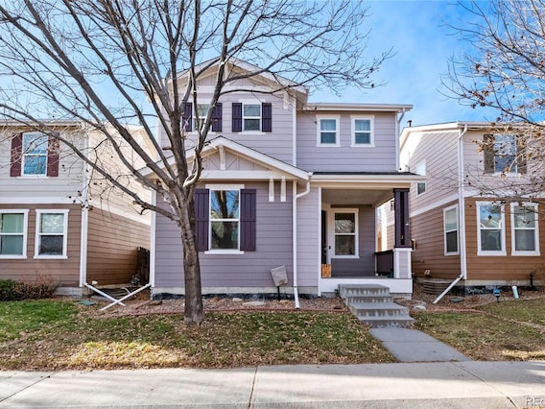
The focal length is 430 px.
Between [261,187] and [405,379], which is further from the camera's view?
[261,187]

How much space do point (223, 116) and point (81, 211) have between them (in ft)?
16.5

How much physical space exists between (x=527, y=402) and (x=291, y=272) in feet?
23.1

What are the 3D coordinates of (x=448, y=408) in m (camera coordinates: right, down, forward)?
(1.77, 2.05, 4.30)

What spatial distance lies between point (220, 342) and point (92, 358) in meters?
1.84

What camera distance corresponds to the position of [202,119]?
11684 millimetres

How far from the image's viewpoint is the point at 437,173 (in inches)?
591

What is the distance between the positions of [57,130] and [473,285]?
13.2m

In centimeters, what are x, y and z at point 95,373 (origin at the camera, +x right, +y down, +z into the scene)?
(-229, 219, 561)

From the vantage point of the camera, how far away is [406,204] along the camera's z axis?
37.2 feet

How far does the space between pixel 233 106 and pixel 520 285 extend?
10.0 metres

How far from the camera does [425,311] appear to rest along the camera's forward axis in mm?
9573

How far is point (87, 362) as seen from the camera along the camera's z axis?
6.04 m

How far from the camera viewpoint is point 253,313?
8.77m

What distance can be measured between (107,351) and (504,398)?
17.2ft

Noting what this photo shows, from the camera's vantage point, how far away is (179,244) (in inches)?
440

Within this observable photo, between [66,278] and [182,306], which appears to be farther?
[66,278]

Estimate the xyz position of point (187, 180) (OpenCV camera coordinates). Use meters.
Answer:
(-1.49, -0.41, 7.58)

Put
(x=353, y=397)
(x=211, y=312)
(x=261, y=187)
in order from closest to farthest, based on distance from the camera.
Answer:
(x=353, y=397) → (x=211, y=312) → (x=261, y=187)

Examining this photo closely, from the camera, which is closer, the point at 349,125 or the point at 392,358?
the point at 392,358

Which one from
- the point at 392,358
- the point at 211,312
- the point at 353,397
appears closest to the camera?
the point at 353,397

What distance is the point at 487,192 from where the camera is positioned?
7.97 metres

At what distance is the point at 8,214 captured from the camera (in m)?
12.9
